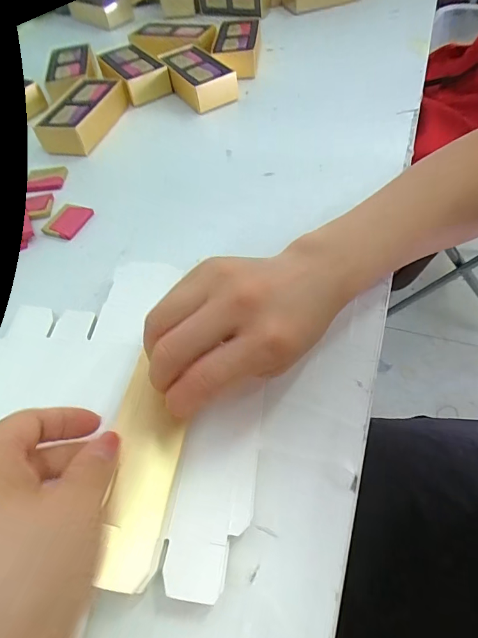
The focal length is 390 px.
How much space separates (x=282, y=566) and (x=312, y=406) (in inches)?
3.40

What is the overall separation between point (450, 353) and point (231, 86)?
89.2 cm

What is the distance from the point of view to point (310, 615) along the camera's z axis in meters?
0.181

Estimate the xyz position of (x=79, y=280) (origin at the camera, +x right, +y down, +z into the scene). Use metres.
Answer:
(-0.134, -0.032, 0.331)

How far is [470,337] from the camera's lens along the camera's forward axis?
3.487 feet

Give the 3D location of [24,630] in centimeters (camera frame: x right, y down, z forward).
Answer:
(-7.3, 10.7, 13.5)

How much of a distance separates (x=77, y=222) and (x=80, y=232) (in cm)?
1.3

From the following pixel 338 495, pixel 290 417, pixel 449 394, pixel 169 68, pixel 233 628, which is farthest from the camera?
pixel 449 394

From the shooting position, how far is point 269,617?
18.2cm

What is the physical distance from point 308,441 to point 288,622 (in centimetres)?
8.6

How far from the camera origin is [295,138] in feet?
1.807

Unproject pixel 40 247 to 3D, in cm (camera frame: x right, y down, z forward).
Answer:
(-18.0, -6.5, 35.7)

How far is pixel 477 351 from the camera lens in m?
1.043

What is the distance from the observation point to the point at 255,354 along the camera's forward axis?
187mm

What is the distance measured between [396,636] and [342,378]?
210 millimetres

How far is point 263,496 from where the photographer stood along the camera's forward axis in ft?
0.699

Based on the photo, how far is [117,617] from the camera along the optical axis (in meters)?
0.183

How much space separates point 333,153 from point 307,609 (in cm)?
52.4

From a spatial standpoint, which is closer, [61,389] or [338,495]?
[338,495]

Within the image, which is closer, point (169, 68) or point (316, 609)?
point (316, 609)

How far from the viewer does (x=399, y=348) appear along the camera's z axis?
1.052 metres

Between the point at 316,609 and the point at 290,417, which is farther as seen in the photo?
the point at 290,417

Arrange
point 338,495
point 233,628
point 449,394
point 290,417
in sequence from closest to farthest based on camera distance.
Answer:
point 233,628
point 338,495
point 290,417
point 449,394
